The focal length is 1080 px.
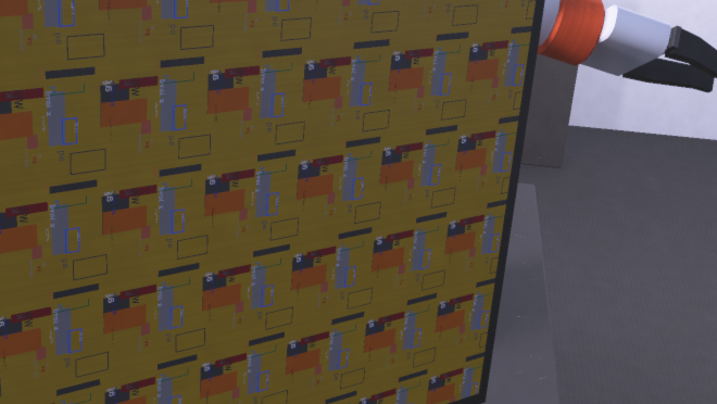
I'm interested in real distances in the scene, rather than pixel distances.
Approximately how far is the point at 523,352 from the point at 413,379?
1.345 feet

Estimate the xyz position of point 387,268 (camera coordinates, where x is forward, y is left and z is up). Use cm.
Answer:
(72.9, -1.9, -4.5)

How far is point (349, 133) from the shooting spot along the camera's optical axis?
66.8cm

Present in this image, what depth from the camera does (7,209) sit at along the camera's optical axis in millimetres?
557

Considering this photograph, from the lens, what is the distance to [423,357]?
0.782 meters

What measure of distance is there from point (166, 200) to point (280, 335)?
13.6 cm

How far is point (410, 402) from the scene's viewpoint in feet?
2.598

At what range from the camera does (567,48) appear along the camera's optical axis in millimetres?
1007

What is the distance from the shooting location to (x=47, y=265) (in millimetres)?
582

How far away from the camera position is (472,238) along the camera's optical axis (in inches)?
30.14

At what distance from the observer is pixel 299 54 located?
62.6 cm

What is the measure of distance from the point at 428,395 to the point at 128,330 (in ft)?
0.865

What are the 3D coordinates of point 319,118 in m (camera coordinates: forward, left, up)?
(0.651, 0.023, 0.050)

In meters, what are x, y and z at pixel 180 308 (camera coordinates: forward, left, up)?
(0.643, 0.106, -0.064)

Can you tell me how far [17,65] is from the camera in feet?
1.748
